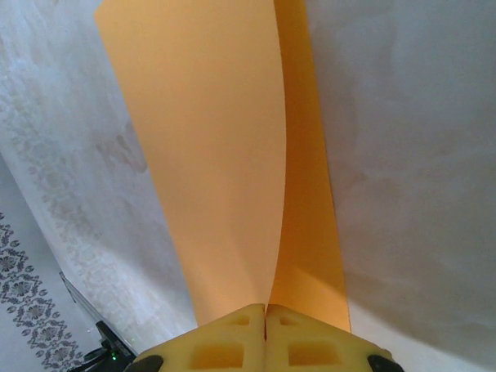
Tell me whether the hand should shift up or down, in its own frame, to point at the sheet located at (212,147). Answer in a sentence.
For pointing at the sheet located at (212,147), the required vertical shift in gripper coordinates is up.
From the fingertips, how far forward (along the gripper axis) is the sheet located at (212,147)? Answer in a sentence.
The forward offset of the sheet located at (212,147) from the gripper's fingertips along the gripper's pointing direction is 3.8 centimeters.
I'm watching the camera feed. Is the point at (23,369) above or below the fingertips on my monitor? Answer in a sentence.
In the image, the point at (23,369) is below the fingertips.
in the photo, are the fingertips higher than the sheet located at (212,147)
No.
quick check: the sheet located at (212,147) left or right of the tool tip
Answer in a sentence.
Relative to my fingers, the sheet located at (212,147) is on my left.
